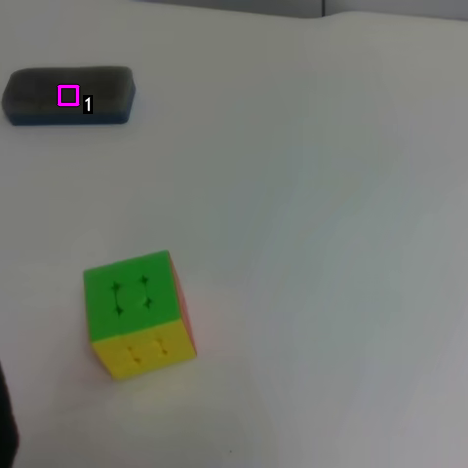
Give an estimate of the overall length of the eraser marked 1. About 11.6 centimeters.
